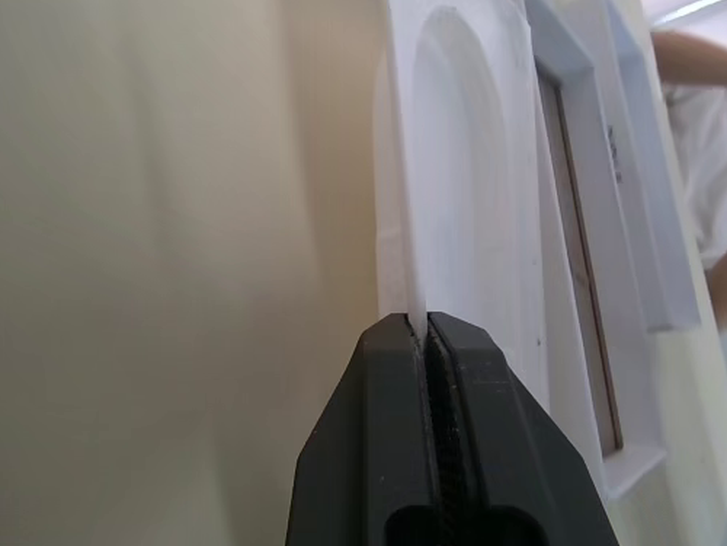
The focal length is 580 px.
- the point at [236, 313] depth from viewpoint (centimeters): 12.7
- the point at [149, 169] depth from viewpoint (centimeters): 11.8
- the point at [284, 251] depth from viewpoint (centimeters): 14.3
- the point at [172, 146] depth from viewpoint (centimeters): 12.4
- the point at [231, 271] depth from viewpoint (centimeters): 12.9
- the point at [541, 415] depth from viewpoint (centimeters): 7.0
